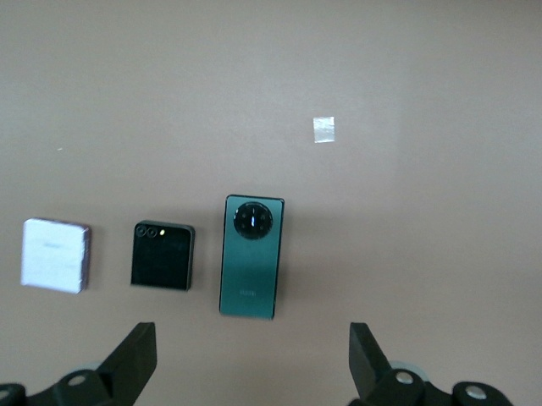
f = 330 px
Query: If the image were spun half a turn in its own plane, would the black phone @ (x=161, y=255) lie to the left or right of the green phone @ (x=251, y=256)? Answer in JSON.
Result: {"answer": "right"}
Query: A mislabeled point sits on the black phone @ (x=161, y=255) although it was supposed to mark the green phone @ (x=251, y=256). Is the mistake an offset to the left or right? Answer in JSON.
Result: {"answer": "left"}
